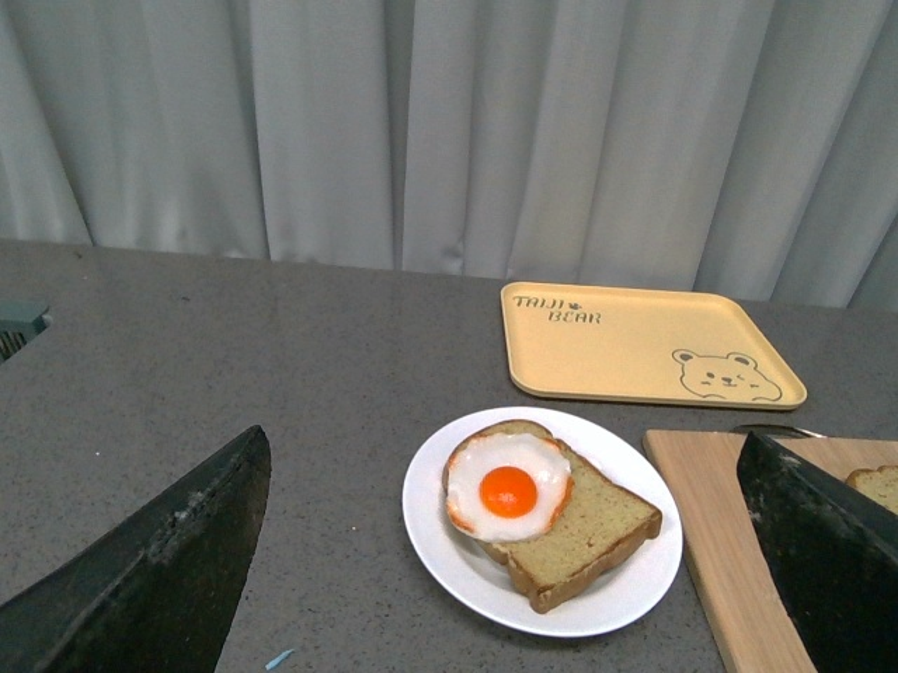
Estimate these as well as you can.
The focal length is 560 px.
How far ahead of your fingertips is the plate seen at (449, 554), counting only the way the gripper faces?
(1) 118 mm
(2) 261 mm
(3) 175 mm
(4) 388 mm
(3) 175 mm
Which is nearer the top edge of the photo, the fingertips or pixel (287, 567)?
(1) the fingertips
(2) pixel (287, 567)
(1) the fingertips
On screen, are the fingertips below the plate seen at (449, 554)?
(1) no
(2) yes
(1) no
